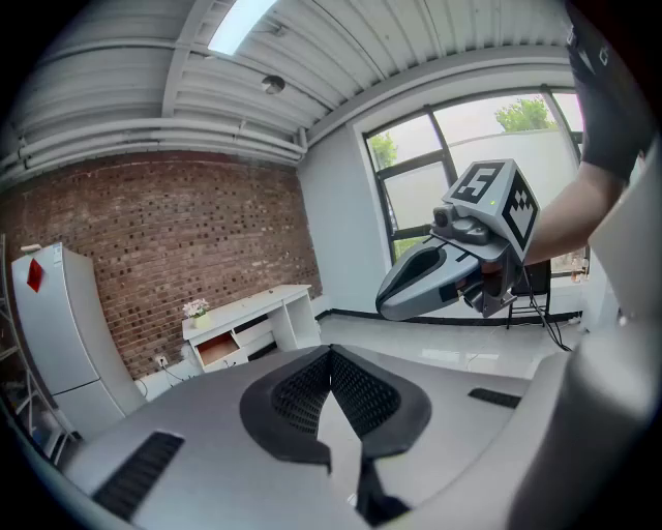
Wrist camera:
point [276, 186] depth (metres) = 2.10
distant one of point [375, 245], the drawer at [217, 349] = point [375, 245]
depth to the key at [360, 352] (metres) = No key visible
